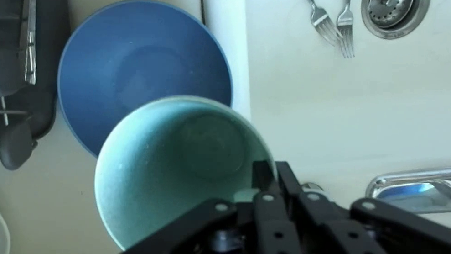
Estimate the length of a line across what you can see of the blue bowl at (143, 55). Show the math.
True size ≈ 16.0 cm
Edge pixels: (59, 97), (214, 38)
Apparent size = √((214 − 59)² + (97 − 38)²) = 166 px
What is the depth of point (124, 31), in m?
0.351
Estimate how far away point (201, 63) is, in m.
0.361
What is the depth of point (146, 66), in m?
0.380
